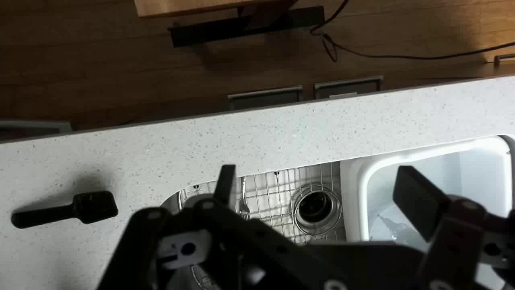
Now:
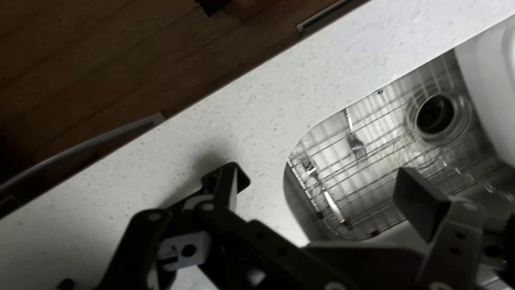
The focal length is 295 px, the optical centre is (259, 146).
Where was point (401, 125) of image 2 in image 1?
[287, 205]
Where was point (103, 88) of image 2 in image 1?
[43, 64]
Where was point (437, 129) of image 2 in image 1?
[314, 219]
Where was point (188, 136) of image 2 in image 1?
[80, 155]
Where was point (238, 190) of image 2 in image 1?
[104, 216]
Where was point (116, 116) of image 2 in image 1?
[44, 96]
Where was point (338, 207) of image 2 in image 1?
hidden
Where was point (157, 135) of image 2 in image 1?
[51, 144]
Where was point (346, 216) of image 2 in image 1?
hidden
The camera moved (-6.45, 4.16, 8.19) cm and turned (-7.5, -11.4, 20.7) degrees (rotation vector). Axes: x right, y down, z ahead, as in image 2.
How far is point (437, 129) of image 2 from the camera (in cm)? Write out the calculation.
In image 1: (314, 219)
Lens distortion: small
Without the rotation = (314, 219) rotated by (7.5, 11.4, -20.7) degrees = (392, 147)
Shift in x = 392 - 437 = -45 px
Pixels from centre = 392 - 259 = 133 px
Depth = (focal length * move right - pixels from centre * move ahead) / shift = (295 * (-6.45) - 133 * 8.19) / (-45) = (-1902.75 - 1089.27) / (-45) = -2992.02 / (-45) = 66.5 cm
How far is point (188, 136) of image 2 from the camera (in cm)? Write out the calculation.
In image 1: (80, 155)
Lens distortion: small
Without the rotation = (80, 155) rotated by (7.5, 11.4, -20.7) degrees = (159, 165)
Shift in x = 159 - 188 = -29 px
Pixels from centre = 159 - 259 = -100 px
Depth = (focal length * move right - pixels from centre * move ahead) / shift = (295 * (-6.45) - (-100) * 8.19) / (-29) = (-1902.75 - (-819)) / (-29) = -1083.75 / (-29) = 37.4 cm
